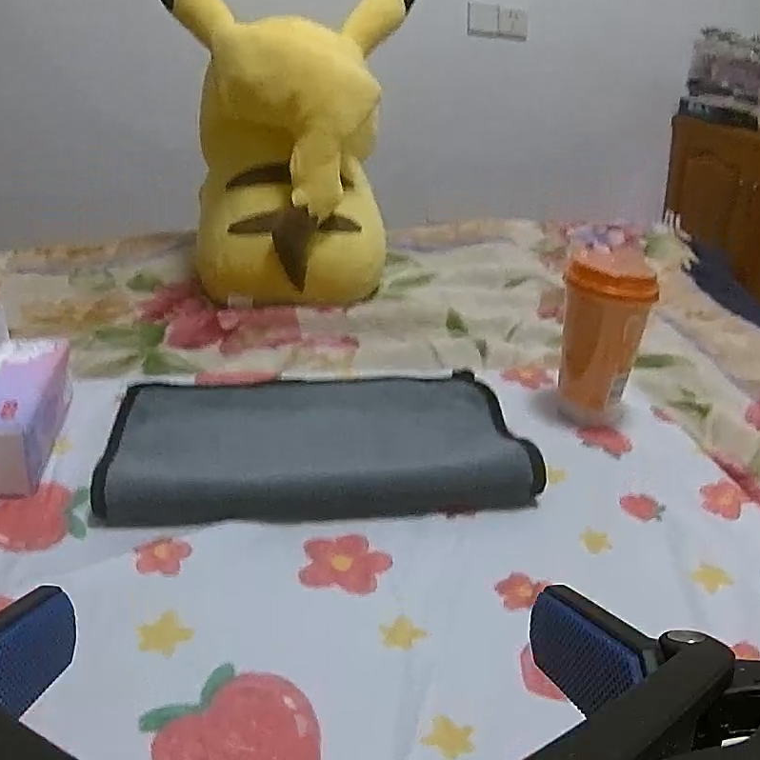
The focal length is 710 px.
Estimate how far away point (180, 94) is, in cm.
163.2
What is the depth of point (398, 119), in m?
1.743
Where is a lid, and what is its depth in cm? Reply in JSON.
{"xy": [615, 274], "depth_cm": 51.7}
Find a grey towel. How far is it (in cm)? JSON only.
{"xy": [282, 450], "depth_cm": 49.8}
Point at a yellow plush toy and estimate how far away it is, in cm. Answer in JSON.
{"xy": [292, 227], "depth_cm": 77.5}
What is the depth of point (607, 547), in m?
0.434
